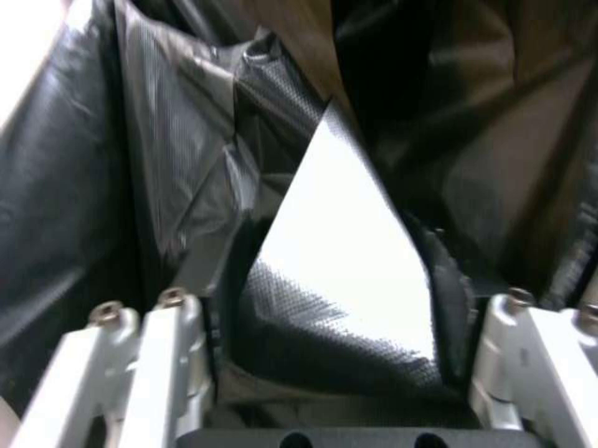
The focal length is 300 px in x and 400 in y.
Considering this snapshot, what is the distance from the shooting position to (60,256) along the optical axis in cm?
14.9

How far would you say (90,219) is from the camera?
0.16m

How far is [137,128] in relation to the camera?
163 millimetres

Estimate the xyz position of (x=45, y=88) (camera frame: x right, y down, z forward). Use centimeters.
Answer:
(-12.6, -5.2, 14.8)

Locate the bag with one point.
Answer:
(349,292)

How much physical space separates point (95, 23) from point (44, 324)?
0.392 feet

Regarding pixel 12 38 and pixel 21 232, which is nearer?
pixel 21 232

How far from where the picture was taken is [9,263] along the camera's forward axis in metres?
0.14

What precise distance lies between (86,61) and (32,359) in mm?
114

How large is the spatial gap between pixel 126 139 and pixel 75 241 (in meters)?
0.05

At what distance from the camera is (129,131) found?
16.7 cm

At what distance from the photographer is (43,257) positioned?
5.68 inches

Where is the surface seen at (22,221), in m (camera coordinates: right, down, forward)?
(-0.128, -0.002, 0.138)

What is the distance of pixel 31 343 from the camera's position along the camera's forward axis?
0.458 feet

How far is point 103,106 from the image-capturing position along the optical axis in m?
0.16

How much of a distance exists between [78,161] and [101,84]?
34 millimetres
